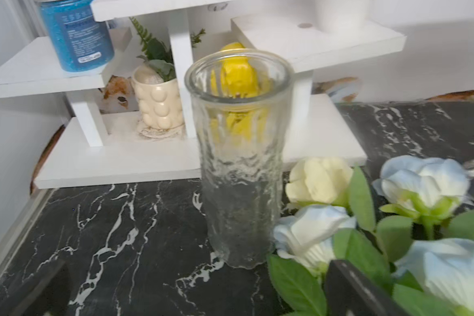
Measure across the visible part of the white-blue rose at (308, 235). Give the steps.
True span ≈ 5.7 cm
Endpoints: (293, 258), (329, 205)
Apparent span = √((329 − 293)² + (258 − 205)²) = 64 px
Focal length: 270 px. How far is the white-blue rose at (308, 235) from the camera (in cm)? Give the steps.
Depth = focal length × true span ÷ apparent span = 270 × 5.7 ÷ 64 = 24.0 cm
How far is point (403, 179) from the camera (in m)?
0.283
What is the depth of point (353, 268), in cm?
9.0
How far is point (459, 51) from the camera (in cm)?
43.3
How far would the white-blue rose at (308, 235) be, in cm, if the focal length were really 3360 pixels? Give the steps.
Depth = focal length × true span ÷ apparent span = 3360 × 5.7 ÷ 64 = 299.2 cm
